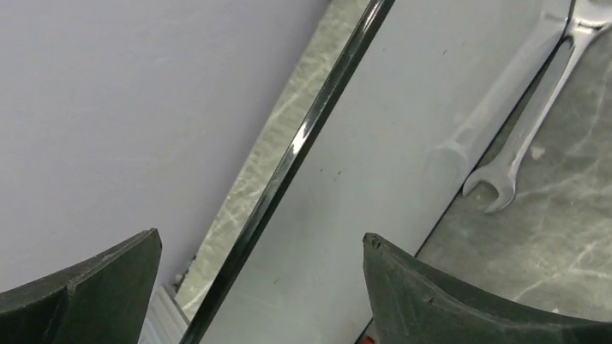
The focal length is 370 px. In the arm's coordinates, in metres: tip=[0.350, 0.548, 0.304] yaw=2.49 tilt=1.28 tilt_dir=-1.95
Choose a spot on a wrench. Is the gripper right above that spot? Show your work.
Wrench: pixel (593, 17)
Spot straight below the gripper: (466, 278)
Error right in the picture ≈ 0.136 m
Error up in the picture ≈ 0.216 m
Picture right, in the arm's axes = (cos(yaw), sin(yaw)) = (cos(2.49), sin(2.49)) = (-0.795, 0.606)
Picture up, in the arm's axes = (-sin(yaw), cos(yaw)) = (-0.606, -0.795)
Move = error right * picture right + error up * picture up = 0.136 * (-0.795, 0.606) + 0.216 * (-0.606, -0.795) = (-0.239, -0.089) m
Target = tip + move = (0.350, 0.548) + (-0.239, -0.089) = (0.111, 0.459) m
Length of the move = sqrt((-0.239)^2 + (-0.089)^2) = 0.255 m
Lined up (within 0.02 m)? 0.255 >= 0.02, so no
